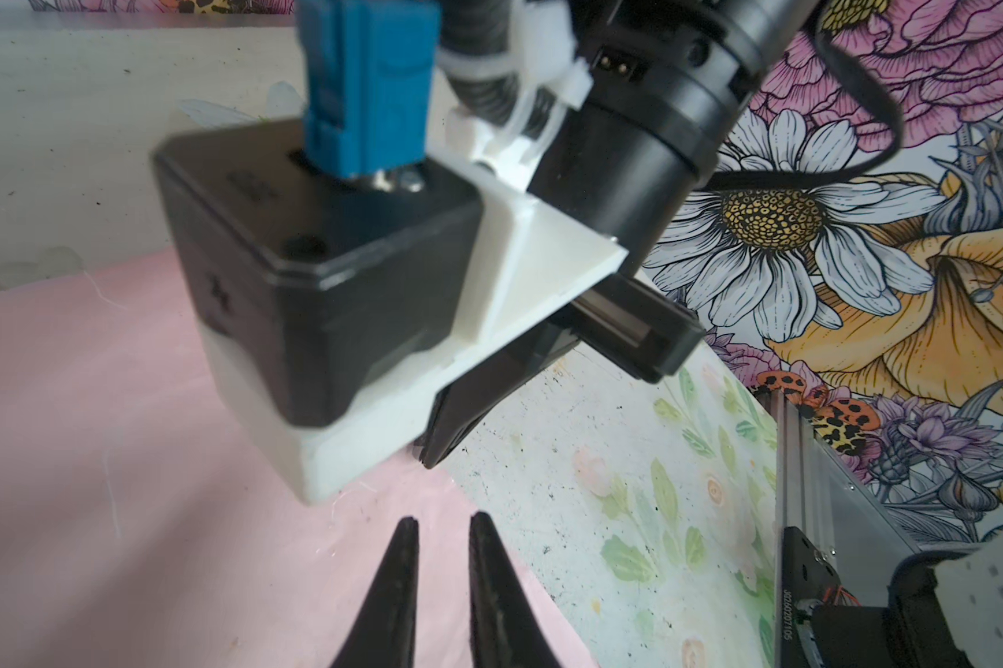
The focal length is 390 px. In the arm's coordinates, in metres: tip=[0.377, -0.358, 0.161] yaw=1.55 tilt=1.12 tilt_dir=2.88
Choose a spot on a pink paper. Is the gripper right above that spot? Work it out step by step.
Pink paper: pixel (115, 545)
Where the gripper would land: (359, 565)
Offset right in the picture ≈ -0.076 m
Offset up in the picture ≈ 0.003 m
Picture right, in the arm's axes = (cos(yaw), sin(yaw)) = (cos(1.55), sin(1.55)) = (0.021, 1.000)
Picture up, in the arm's axes = (-sin(yaw), cos(yaw)) = (-1.000, 0.021)
Move = offset right × picture right + offset up × picture up = -0.076 × (0.021, 1.000) + 0.003 × (-1.000, 0.021) = (-0.005, -0.076) m
Target = tip + move = (0.377, -0.358) + (-0.005, -0.076) = (0.372, -0.434) m
Distance to move = √((-0.005)² + (-0.076)²) = 0.076 m
Lined up (within 0.02 m)? 0.076 ≥ 0.02, so no
